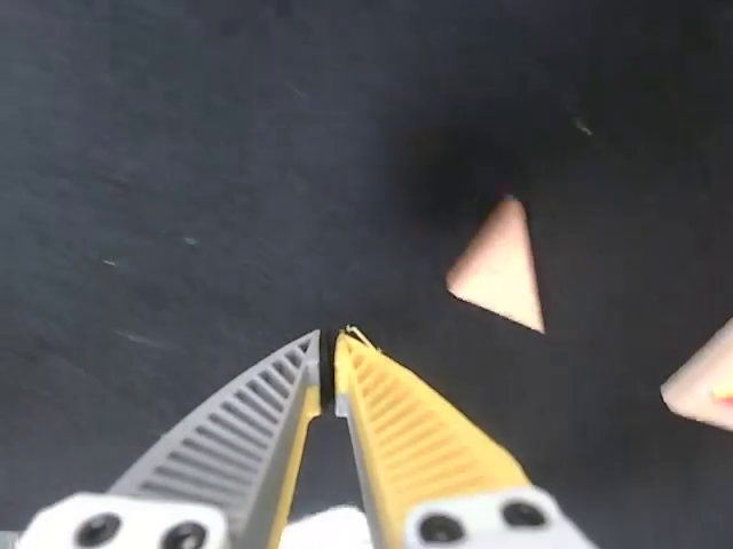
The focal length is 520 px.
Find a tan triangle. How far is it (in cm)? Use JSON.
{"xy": [493, 277], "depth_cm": 16.2}
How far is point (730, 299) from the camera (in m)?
0.173
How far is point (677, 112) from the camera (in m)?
0.134
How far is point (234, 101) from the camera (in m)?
0.130
